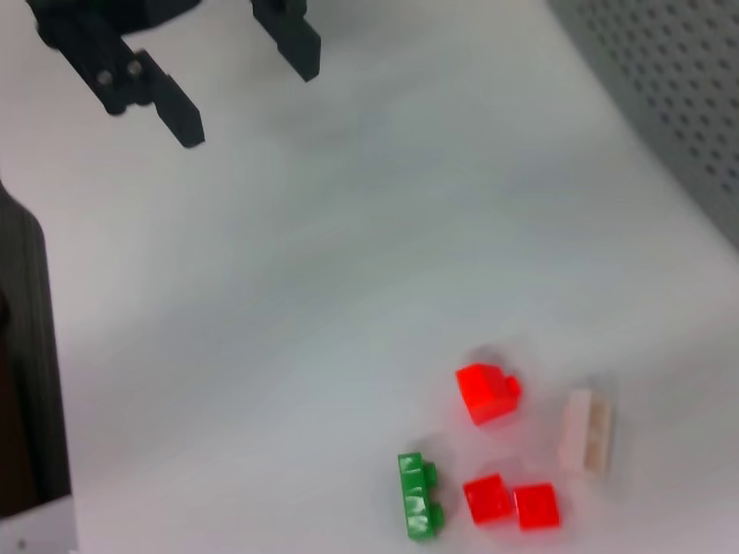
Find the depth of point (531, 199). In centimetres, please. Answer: Around 35.3 centimetres.
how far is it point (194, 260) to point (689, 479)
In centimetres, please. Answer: Looks like 26.0 centimetres.
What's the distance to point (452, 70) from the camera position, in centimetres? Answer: Maybe 40.3 centimetres.
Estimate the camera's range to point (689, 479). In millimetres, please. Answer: Estimated at 278 millimetres.
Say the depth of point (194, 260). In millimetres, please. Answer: I'd estimate 380 millimetres.
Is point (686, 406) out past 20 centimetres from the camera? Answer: Yes.
